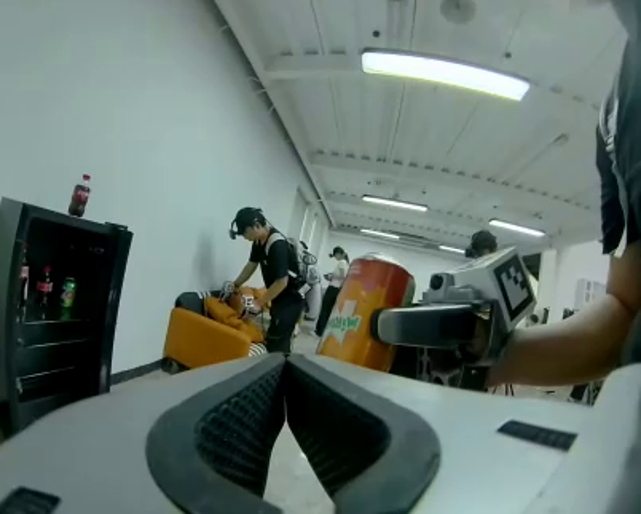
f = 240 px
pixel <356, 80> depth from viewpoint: 1.90 m
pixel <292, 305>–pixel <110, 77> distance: 1.96 m
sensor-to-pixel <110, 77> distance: 0.71 m
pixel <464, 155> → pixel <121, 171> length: 3.35 m
